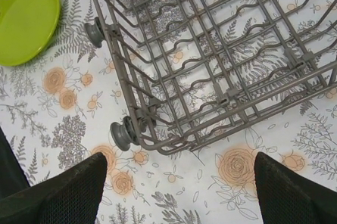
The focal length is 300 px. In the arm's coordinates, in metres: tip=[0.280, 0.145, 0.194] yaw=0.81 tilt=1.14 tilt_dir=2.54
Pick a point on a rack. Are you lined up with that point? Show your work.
Rack: pixel (242, 26)
Spot straight below the gripper: (237, 177)
Offset right in the image: about 0.014 m
Offset up in the image: about 0.172 m
Image right, in the arm's axes = (cos(yaw), sin(yaw)) = (cos(0.81), sin(0.81)) = (0.689, 0.724)
Image up, in the arm's axes = (-sin(yaw), cos(yaw)) = (-0.724, 0.689)
Move = offset right * image right + offset up * image up = 0.014 * (0.689, 0.724) + 0.172 * (-0.724, 0.689) = (-0.115, 0.129) m
Target = tip + move = (0.280, 0.145) + (-0.115, 0.129) = (0.165, 0.274) m
Distance to move = sqrt((-0.115)^2 + 0.129^2) = 0.173 m
Lined up (within 0.02 m)? 0.173 >= 0.02, so no
